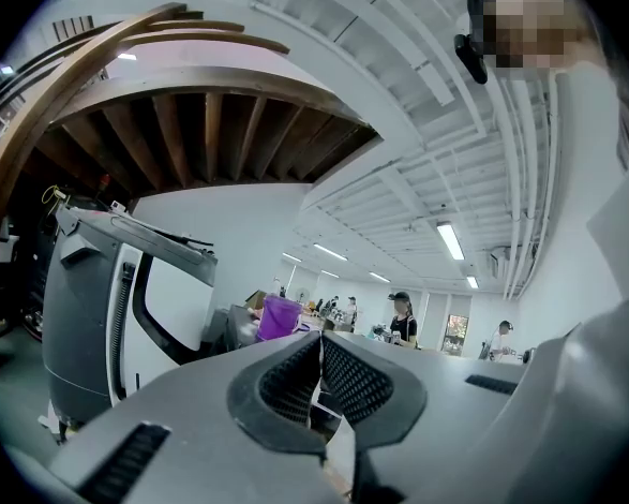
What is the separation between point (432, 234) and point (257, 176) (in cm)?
259.7

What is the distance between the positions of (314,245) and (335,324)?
255.8cm

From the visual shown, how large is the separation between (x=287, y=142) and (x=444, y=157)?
150.4 centimetres

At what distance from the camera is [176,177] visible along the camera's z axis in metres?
1.214

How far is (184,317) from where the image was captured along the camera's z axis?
0.479 meters

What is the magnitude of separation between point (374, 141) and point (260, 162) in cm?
112.3

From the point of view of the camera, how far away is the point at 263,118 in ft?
3.211

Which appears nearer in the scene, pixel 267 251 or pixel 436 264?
pixel 267 251

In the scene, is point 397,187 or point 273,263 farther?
point 273,263

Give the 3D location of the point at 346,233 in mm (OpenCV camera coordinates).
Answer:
(706, -413, 3487)

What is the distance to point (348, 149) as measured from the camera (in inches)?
60.94

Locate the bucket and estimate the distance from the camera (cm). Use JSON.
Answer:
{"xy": [278, 319], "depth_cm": 57.4}

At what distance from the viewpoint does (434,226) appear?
2.071m

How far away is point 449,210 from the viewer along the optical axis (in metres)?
1.834

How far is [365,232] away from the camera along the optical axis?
3390 mm

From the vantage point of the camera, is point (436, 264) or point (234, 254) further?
point (436, 264)

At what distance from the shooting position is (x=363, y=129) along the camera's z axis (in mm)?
1251

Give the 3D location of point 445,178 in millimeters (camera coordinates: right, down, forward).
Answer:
(1234, -699, 1198)
